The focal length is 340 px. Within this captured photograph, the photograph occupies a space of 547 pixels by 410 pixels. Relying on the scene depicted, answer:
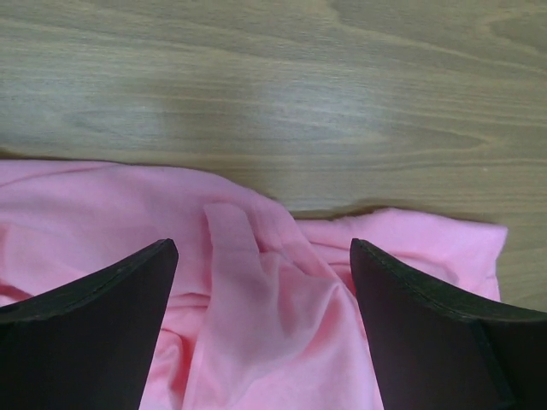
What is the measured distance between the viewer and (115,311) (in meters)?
0.095

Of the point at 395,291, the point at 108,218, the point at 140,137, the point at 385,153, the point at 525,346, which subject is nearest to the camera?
the point at 525,346

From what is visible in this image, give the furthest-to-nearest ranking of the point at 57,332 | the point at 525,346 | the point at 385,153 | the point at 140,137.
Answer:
1. the point at 385,153
2. the point at 140,137
3. the point at 57,332
4. the point at 525,346

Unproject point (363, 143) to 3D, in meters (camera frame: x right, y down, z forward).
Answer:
(0.056, -0.042, 0.212)

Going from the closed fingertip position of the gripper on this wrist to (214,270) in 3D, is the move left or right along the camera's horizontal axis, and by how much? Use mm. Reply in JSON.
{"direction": "left", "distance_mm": 25}

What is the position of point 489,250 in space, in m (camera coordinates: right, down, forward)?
(0.152, 0.029, 0.236)

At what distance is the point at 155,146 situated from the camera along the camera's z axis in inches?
7.28

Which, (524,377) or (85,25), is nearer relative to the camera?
(524,377)

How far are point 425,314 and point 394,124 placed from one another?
16.2cm

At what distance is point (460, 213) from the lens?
24.3 centimetres

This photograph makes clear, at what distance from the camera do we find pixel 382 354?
0.110 metres

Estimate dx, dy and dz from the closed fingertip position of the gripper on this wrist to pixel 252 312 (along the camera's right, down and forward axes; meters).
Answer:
(-0.005, 0.033, 0.012)

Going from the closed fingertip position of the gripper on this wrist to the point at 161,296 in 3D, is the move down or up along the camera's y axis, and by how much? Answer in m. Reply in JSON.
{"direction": "down", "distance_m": 0.019}

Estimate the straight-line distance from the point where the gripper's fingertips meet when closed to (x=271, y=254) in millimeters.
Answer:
37

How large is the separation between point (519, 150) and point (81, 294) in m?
0.282

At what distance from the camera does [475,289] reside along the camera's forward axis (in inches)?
9.58

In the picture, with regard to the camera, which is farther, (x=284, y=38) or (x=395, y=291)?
(x=284, y=38)

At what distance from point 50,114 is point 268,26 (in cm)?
12.3

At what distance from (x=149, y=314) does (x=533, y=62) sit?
279mm

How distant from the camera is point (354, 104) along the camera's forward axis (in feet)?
0.667

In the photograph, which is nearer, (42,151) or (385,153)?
(42,151)

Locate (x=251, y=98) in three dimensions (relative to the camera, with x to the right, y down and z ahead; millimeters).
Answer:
(-14, -63, 189)

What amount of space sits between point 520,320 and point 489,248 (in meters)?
0.218

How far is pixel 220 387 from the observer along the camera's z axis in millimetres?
175

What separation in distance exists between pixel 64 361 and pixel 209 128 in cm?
14.1

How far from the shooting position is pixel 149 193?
0.167 m

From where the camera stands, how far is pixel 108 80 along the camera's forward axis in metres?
0.171
